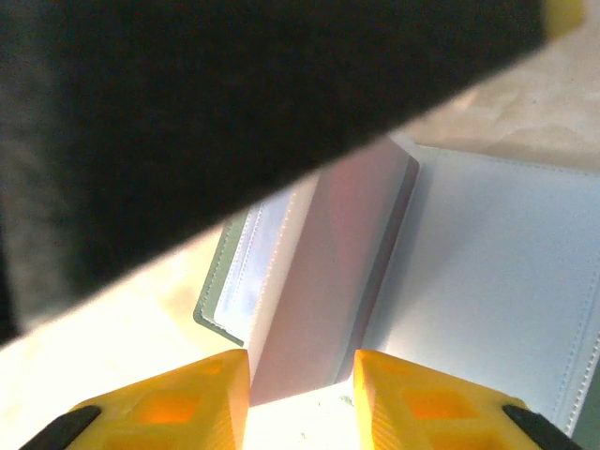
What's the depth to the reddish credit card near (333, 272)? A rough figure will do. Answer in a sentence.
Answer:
The range from the camera to the reddish credit card near (333, 272) is 116mm.
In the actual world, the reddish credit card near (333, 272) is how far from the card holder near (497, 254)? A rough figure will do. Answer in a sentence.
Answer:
Between the reddish credit card near (333, 272) and the card holder near (497, 254), the distance is 54mm.
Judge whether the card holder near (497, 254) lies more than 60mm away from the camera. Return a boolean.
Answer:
true
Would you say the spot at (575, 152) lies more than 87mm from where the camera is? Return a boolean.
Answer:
true
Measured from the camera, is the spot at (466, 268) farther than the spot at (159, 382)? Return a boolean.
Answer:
true
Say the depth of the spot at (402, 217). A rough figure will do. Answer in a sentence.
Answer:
The spot at (402, 217) lies at roughly 136mm from the camera.
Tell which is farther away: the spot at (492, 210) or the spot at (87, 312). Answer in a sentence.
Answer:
Depth comparison of the spot at (492, 210) and the spot at (87, 312): the farther is the spot at (87, 312).
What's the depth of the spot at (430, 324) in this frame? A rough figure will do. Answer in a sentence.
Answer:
The spot at (430, 324) appears at a camera distance of 123mm.
